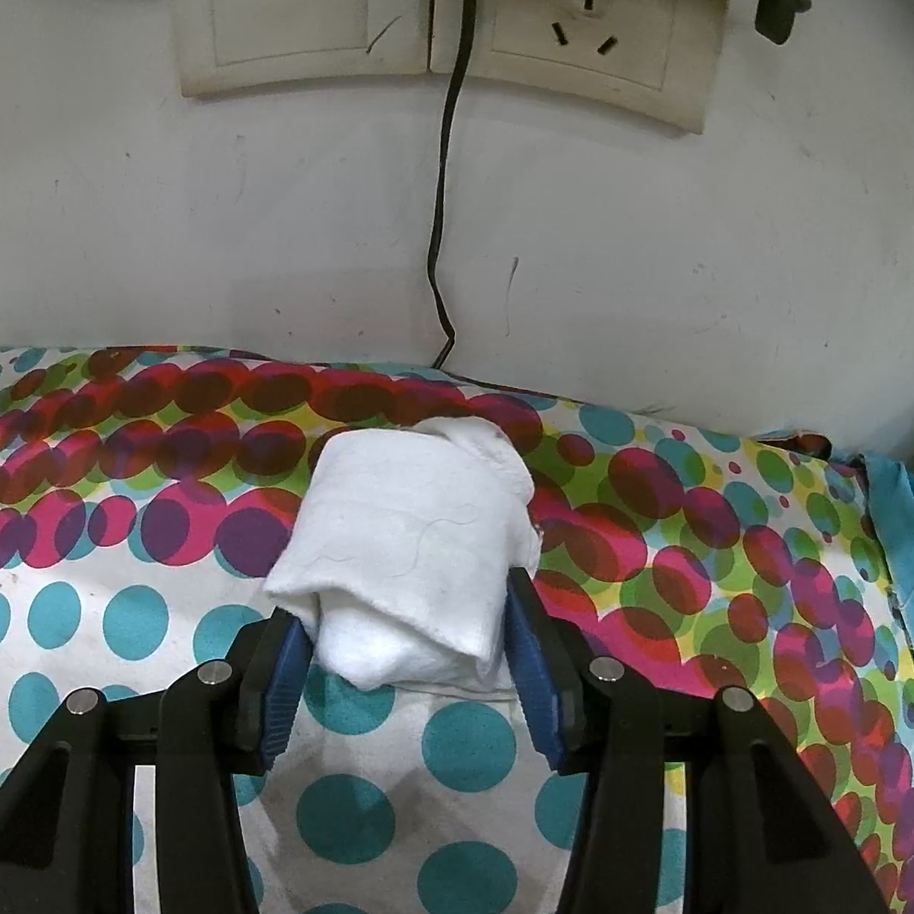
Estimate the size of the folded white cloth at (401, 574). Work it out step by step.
True span: about 6.0 cm
Endpoints: (399, 685), (405, 429)
Apparent span = sqrt((405 - 399)^2 + (685 - 429)^2) = 256 px
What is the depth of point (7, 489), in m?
0.143
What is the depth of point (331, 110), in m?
0.113
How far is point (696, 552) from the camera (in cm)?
13.5
